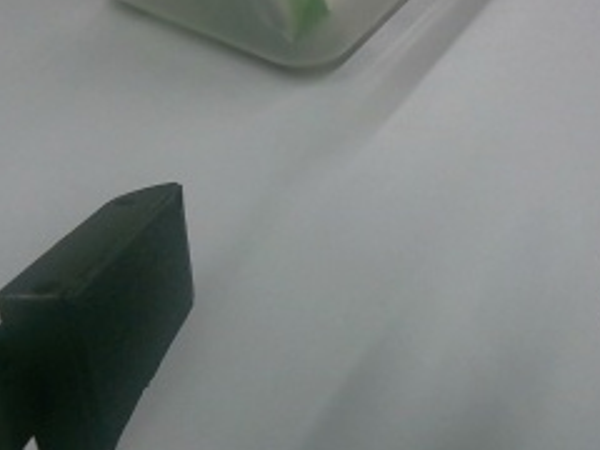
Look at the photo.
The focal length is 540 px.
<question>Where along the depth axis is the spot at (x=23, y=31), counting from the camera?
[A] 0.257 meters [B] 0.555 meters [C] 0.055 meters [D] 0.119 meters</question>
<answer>A</answer>
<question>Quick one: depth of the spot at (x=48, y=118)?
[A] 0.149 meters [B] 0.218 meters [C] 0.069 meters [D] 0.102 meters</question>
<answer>B</answer>
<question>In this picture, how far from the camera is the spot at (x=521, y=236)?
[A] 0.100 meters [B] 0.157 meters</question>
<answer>B</answer>
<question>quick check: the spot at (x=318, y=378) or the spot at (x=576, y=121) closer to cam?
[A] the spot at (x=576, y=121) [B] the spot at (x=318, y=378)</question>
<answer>B</answer>
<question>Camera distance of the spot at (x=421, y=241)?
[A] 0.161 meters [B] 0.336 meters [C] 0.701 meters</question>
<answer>A</answer>
